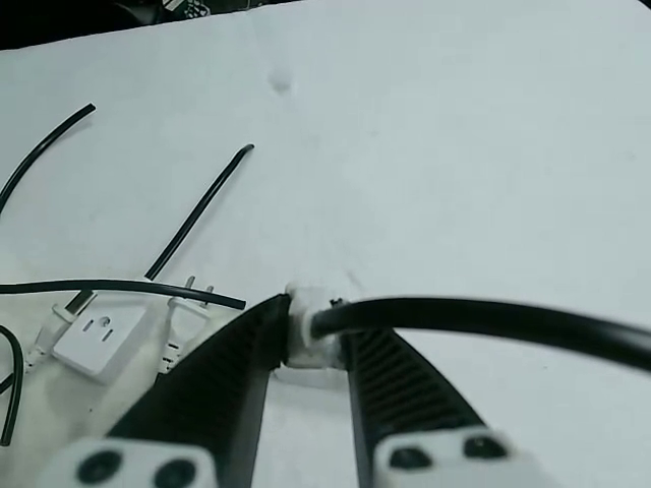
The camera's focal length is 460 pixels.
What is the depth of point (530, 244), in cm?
27.6
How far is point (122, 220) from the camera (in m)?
0.29
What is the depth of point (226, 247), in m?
0.28
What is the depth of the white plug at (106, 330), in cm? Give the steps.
True size ~ 3.3 cm
Edge pixels: (84, 312), (135, 353)
Apparent size = sqrt((135 - 84)**2 + (353 - 312)**2) = 65 px
Depth = focal length * true size / apparent size = 460 * 3.3 / 65 = 23.4 cm
